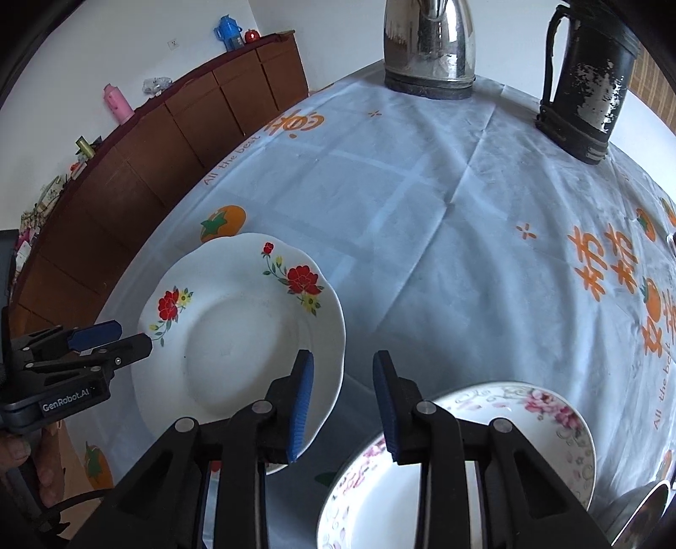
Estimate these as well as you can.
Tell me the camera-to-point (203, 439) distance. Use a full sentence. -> From the viewpoint of this photo, point (203, 439) is 0.061 m away.
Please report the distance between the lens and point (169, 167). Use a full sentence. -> Point (169, 167) is at a depth of 1.303 m.
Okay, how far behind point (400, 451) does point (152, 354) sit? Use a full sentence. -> Taking point (400, 451) as the reference, point (152, 354) is farther away by 0.104 m.
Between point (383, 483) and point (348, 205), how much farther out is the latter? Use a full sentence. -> The additional distance from the camera to point (348, 205), beyond point (383, 483), is 0.103 m.
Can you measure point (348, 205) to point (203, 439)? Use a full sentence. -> A straight line from point (348, 205) to point (203, 439) would be 0.208 m long.
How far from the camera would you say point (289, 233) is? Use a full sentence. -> Relative to the camera, point (289, 233) sits at a depth of 0.220 m.
